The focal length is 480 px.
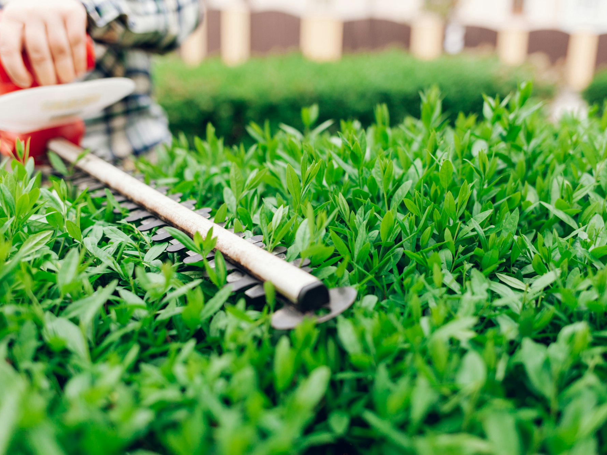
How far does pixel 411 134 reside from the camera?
154cm

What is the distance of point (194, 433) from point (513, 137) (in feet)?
4.26

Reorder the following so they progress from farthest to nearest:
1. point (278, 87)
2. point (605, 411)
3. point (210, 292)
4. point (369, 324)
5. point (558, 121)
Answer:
point (278, 87) → point (558, 121) → point (210, 292) → point (369, 324) → point (605, 411)

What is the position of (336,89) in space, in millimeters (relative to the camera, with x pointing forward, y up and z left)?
(5992, 1713, -407)

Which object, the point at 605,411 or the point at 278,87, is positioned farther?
the point at 278,87

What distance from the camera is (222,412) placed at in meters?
0.64

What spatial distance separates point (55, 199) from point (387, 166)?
2.63 feet

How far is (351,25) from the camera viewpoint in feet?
46.3

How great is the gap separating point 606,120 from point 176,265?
68.0 inches

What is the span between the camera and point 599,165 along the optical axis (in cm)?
130

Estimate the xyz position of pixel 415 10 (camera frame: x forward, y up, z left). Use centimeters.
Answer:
(1514, 681, -351)

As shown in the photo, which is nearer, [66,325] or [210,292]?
[66,325]

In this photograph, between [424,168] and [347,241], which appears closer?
[347,241]

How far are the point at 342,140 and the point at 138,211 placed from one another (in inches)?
22.9

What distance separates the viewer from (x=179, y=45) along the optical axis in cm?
260

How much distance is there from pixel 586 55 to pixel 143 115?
54.0 feet

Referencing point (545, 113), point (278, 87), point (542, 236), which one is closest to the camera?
point (542, 236)

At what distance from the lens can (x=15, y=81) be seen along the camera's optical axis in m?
1.56

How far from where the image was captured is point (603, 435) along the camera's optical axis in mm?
689

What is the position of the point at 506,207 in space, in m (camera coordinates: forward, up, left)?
(1.12, 0.05, -0.47)

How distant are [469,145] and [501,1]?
52.8ft

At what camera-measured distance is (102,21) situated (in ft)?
6.07

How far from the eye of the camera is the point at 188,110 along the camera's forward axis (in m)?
5.69
